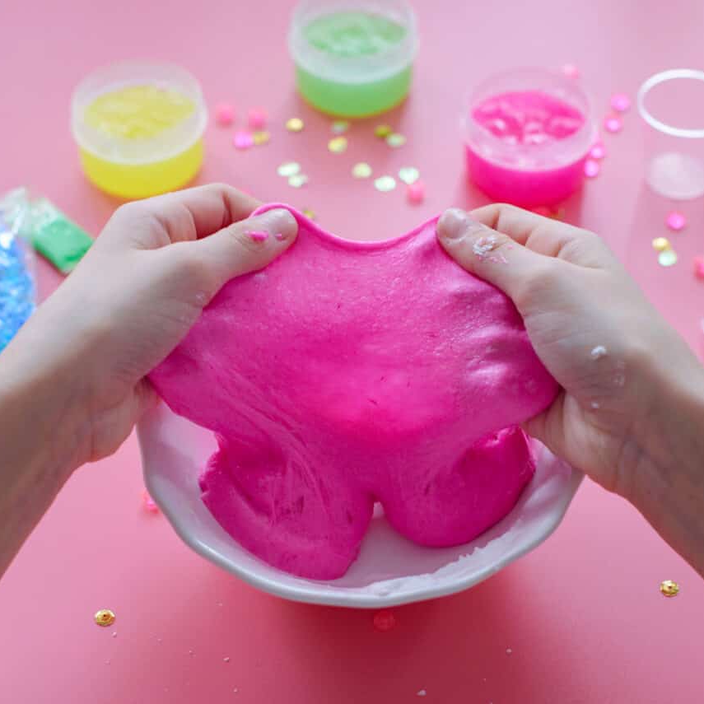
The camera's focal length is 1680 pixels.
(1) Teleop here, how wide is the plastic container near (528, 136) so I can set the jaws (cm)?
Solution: Approx. 6.8 centimeters
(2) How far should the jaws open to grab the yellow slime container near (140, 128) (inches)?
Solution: Approx. 2.7 inches
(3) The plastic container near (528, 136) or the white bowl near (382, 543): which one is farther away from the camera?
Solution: The plastic container
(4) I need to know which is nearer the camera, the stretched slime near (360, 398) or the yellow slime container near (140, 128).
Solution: The stretched slime
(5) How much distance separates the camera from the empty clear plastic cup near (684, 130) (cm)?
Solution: Approx. 85.1 centimeters
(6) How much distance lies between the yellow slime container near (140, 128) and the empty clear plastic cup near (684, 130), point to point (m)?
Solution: Approx. 0.275 meters
